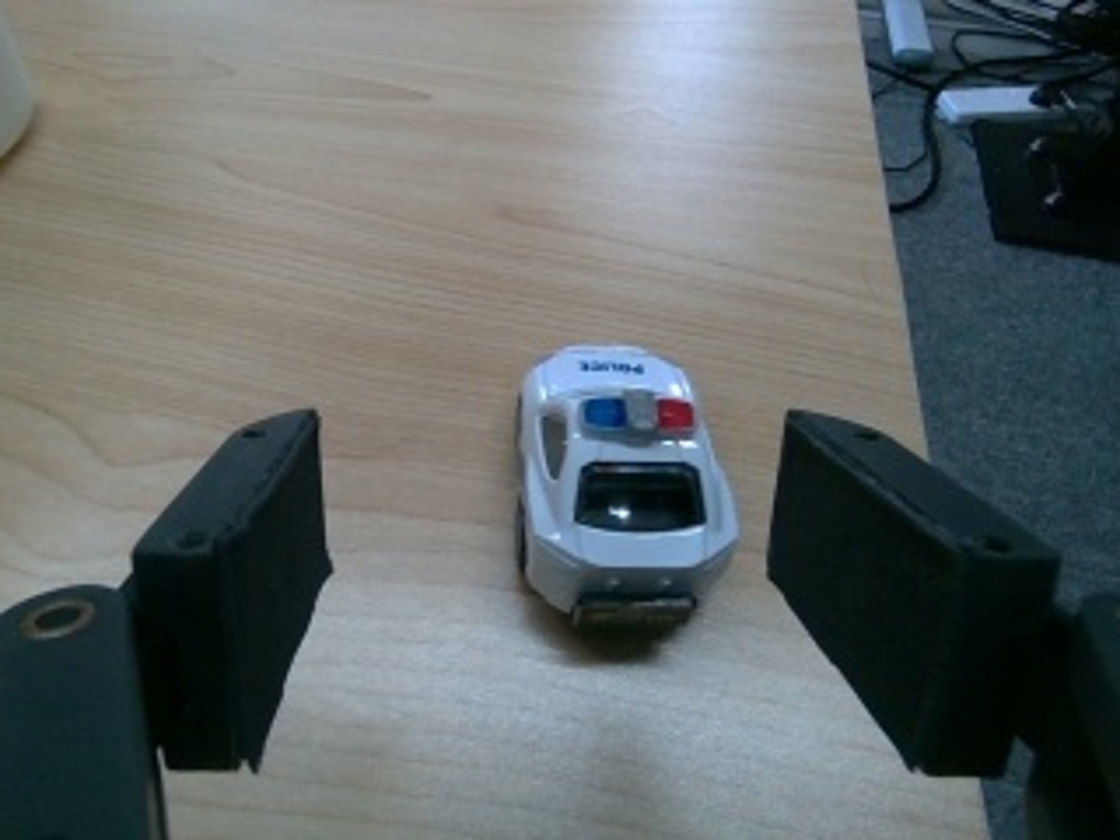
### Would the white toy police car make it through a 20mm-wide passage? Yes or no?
No.

